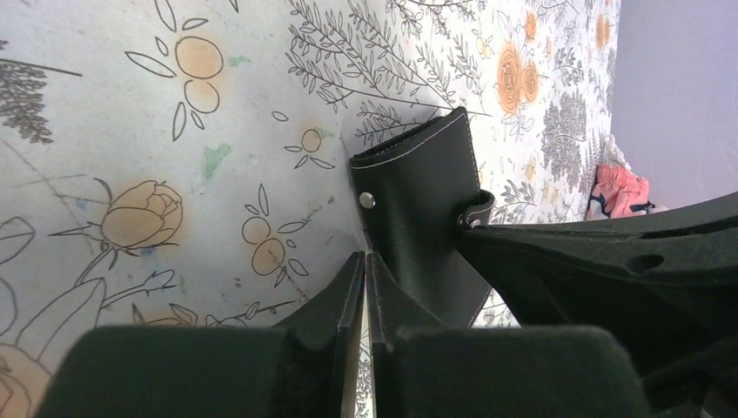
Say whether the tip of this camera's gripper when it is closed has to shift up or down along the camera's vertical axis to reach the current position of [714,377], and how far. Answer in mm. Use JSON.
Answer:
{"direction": "down", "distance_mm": 23}

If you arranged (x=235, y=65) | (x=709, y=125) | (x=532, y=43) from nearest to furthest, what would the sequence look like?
(x=235, y=65) → (x=532, y=43) → (x=709, y=125)

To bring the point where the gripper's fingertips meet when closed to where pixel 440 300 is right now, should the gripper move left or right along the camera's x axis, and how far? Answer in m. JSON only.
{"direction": "right", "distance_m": 0.034}

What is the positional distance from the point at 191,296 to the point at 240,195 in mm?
32

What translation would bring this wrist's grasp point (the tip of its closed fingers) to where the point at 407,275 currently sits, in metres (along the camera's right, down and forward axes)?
(0.017, 0.007, 0.005)

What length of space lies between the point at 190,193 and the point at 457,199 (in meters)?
0.113

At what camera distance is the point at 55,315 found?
0.267 ft

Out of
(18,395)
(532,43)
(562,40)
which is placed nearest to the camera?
(18,395)

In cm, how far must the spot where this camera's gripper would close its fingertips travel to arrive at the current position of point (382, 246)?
0.9

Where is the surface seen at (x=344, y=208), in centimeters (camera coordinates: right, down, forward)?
(-1.0, -0.2, 14.5)

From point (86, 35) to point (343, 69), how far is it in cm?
7.9

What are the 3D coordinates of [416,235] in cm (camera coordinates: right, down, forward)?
(1.8, 0.9, 15.2)

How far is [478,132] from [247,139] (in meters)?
0.153

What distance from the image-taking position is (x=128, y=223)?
90 mm

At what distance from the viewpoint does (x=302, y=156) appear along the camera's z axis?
5.03 inches

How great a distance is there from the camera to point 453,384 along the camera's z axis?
0.031m

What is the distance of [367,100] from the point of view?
0.491 feet

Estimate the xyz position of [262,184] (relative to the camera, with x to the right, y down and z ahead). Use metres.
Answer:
(-0.034, -0.009, 0.117)

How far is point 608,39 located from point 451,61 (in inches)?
16.03

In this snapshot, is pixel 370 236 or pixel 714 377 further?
pixel 370 236

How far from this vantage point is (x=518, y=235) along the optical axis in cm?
14.9

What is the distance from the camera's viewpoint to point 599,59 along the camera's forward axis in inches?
17.53

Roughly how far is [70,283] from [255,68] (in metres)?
0.074

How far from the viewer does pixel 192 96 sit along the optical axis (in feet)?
0.325

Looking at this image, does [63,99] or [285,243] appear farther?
[285,243]

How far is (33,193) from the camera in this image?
0.077m

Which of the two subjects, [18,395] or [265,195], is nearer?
[18,395]
